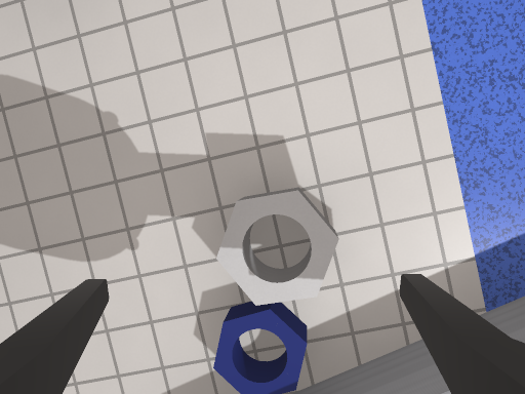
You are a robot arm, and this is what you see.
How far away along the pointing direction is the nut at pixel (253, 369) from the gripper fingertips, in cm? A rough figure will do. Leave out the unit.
2

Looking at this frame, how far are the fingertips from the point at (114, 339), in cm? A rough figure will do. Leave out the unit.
9

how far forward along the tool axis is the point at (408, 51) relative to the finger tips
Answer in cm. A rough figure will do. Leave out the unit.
5

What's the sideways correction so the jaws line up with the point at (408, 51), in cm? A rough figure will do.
6 right

